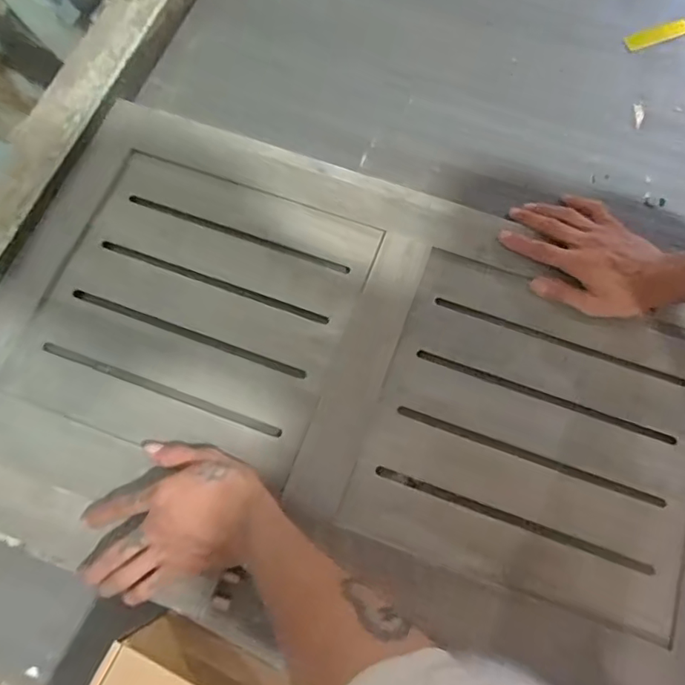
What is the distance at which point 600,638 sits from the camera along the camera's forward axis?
0.442 m

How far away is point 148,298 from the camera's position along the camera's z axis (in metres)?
0.563

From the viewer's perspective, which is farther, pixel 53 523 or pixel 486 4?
pixel 486 4

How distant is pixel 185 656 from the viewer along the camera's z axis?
0.441 metres

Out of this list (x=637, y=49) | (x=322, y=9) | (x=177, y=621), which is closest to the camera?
(x=177, y=621)

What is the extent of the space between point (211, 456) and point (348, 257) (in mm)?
229

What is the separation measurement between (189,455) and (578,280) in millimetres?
399

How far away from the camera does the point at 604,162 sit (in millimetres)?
536

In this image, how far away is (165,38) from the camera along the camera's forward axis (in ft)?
2.065

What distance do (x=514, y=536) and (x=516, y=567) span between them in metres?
0.024

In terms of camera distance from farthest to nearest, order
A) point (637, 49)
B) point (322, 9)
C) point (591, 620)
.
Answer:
point (322, 9)
point (637, 49)
point (591, 620)

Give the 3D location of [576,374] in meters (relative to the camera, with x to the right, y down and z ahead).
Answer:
(0.234, 0.031, 0.494)

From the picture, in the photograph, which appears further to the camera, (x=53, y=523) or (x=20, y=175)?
(x=20, y=175)

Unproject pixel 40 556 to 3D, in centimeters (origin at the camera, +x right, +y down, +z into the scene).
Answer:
(-26.0, 18.4, 52.3)

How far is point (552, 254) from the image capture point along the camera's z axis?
492 millimetres

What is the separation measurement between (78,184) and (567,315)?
0.545 metres

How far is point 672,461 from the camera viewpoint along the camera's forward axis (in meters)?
0.459

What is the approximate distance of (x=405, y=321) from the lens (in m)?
0.519

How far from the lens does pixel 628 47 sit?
56.2cm

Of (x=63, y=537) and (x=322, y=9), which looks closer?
(x=63, y=537)

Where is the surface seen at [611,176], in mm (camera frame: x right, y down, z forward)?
(306, -189, 534)

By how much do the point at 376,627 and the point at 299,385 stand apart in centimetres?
24.4

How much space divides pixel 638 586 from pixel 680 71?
0.576 meters
